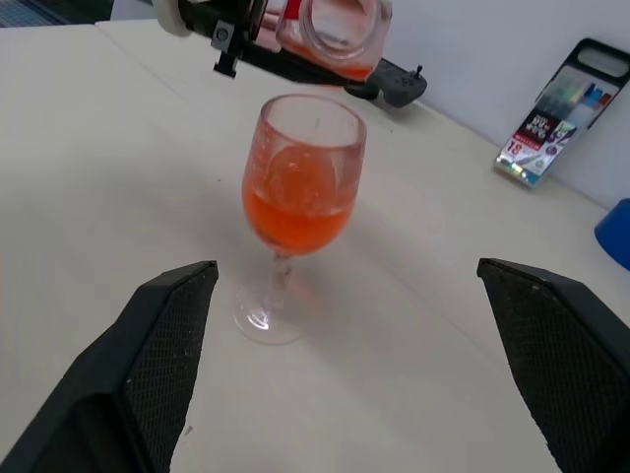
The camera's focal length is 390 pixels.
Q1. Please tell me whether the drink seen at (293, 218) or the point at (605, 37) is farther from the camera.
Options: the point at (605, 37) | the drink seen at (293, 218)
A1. the point at (605, 37)

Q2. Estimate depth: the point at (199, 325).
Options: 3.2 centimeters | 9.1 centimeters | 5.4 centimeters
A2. 9.1 centimeters

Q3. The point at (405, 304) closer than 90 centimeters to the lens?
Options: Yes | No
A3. Yes

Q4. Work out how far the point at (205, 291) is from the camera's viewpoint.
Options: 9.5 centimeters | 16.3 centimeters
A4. 9.5 centimeters

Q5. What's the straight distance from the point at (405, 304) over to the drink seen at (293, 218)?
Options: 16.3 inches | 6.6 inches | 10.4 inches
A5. 6.6 inches

